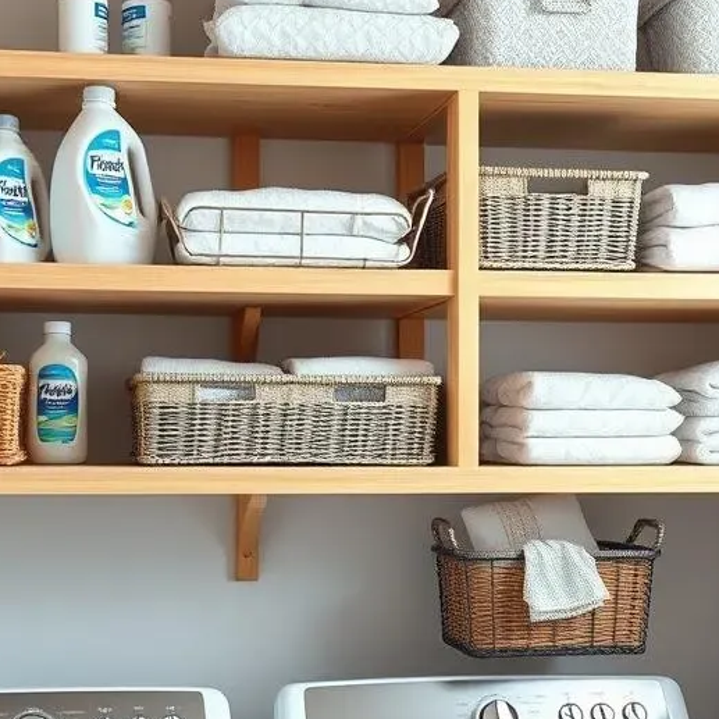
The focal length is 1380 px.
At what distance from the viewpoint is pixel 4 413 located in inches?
76.7

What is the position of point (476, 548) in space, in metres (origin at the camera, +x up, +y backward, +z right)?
(-0.31, -2.29, 0.19)

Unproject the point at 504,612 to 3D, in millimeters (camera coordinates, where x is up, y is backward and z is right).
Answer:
(-401, -2189, 229)

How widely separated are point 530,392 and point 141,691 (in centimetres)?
75

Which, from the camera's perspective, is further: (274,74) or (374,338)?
(374,338)

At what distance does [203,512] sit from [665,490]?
787mm

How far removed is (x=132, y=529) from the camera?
7.77ft

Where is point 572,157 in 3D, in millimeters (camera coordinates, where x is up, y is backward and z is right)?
(357, -2550, 378)

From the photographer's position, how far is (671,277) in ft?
6.99

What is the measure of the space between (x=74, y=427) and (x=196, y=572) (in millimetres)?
462

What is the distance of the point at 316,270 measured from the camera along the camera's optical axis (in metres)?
2.04

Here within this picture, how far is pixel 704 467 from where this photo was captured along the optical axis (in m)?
2.17

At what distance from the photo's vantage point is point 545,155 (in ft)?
8.30

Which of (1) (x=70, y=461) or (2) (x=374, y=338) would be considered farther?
(2) (x=374, y=338)

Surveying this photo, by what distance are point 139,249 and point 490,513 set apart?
723mm

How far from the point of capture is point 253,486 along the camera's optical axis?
6.61 ft

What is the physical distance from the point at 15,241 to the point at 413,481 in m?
0.68

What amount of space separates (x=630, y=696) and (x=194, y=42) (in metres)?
1.33

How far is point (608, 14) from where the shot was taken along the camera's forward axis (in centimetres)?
217

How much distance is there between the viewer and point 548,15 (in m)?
2.15
